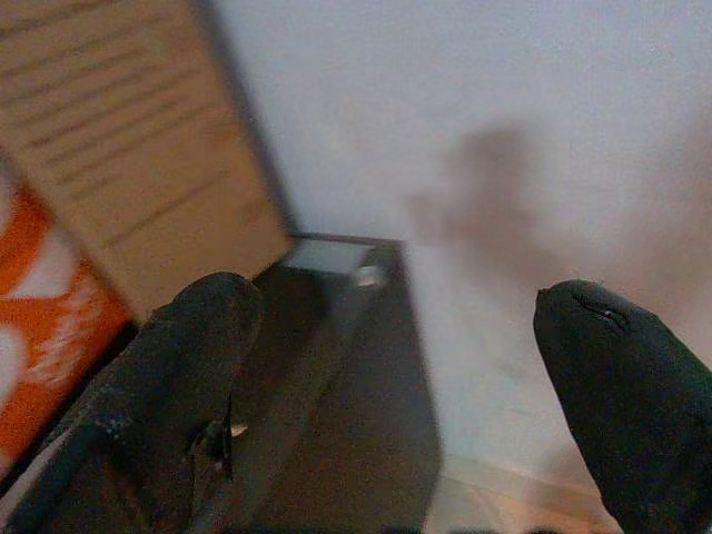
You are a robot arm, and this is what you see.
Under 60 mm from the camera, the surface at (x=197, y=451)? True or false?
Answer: false
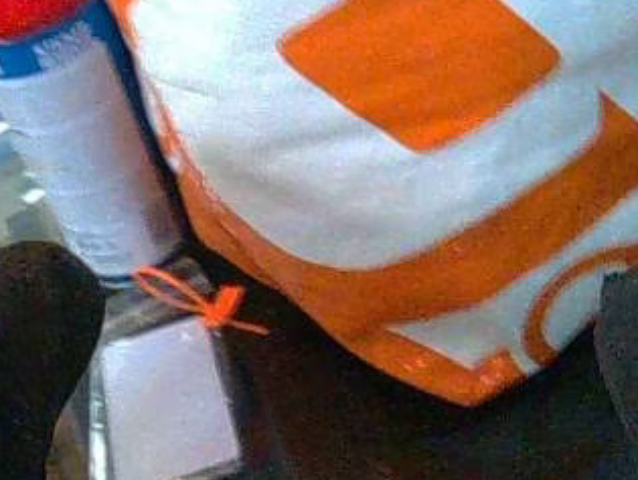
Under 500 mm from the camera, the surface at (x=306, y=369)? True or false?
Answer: true
